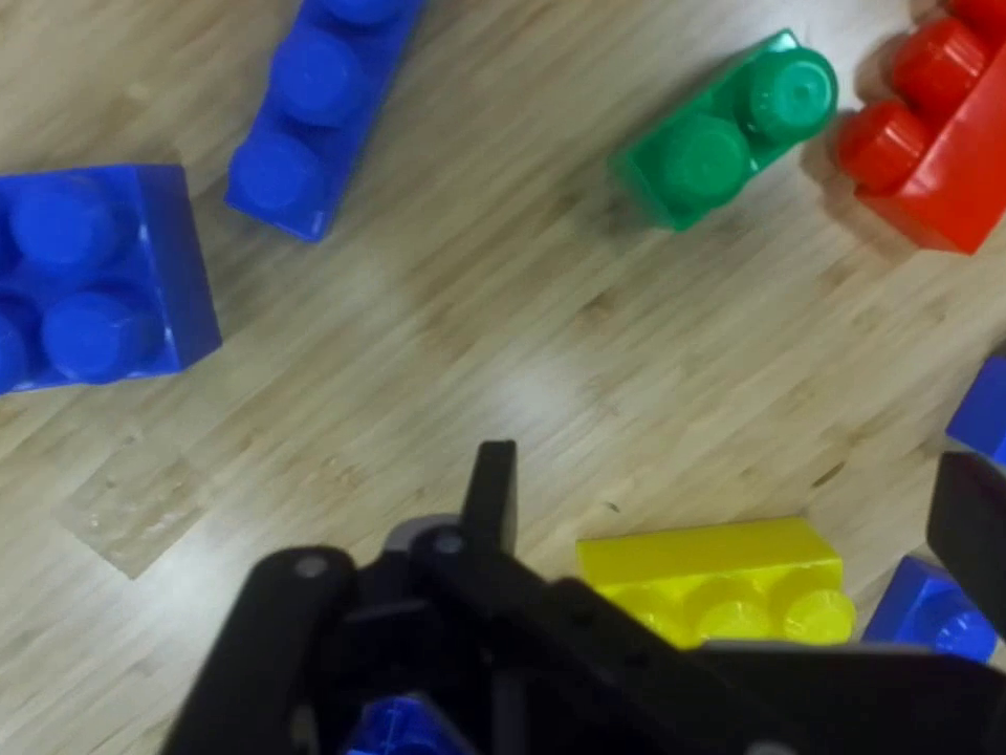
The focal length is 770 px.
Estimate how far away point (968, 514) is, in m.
0.15
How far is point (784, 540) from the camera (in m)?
0.30
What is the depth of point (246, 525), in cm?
29.0
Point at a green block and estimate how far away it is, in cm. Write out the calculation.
Location: (766, 106)
Edges: (640, 202), (825, 60)
Span in the image = sqrt((825 - 640)^2 + (202 - 60)^2) = 233 px
True span: about 6.7 cm
Depth = focal length * true span / span in the image = 770 * 6.7 / 233 = 22.1 cm
